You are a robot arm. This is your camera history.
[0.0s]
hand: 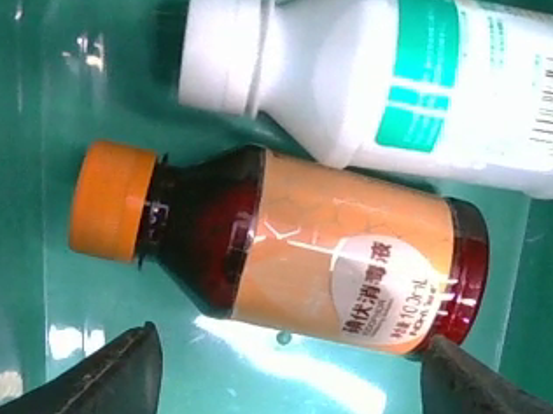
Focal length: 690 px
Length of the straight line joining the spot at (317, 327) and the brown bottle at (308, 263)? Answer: 2.0 centimeters
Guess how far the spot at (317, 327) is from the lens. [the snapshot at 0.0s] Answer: 17.7 centimeters
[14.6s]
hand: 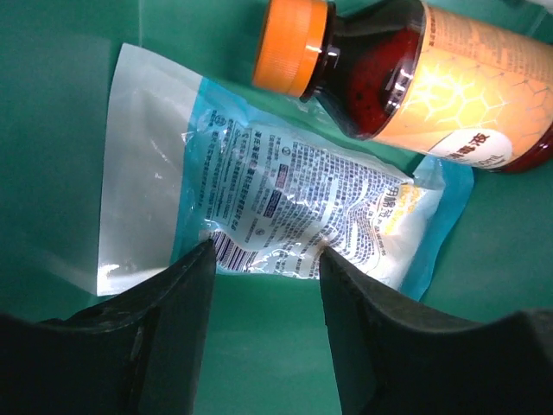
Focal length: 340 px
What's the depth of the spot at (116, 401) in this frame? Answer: 6.2 centimeters
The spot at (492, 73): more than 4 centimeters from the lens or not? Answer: yes
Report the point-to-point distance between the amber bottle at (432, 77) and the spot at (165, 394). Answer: 10.8 centimeters
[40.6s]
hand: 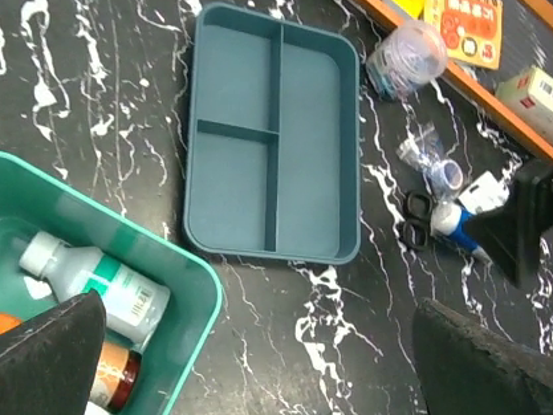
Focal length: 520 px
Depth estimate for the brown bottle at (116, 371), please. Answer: 33.3 centimeters
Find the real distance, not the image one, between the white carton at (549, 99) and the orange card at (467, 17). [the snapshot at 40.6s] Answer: 12.4 centimeters
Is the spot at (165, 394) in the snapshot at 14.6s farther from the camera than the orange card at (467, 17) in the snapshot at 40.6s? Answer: no
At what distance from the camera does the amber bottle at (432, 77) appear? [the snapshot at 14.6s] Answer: 9.2 centimeters
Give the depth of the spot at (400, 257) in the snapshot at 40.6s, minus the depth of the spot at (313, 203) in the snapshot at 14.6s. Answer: 36.7 centimeters
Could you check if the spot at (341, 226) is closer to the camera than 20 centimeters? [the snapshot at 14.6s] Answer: yes
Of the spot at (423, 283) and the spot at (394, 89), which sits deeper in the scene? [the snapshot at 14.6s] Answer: the spot at (423, 283)
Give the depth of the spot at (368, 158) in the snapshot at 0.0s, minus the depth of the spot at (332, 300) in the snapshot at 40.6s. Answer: -29.1 centimeters
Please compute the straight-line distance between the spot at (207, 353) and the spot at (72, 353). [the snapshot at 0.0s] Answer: 4.0 centimeters
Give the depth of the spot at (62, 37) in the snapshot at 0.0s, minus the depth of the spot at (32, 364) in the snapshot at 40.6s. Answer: 8.4 centimeters
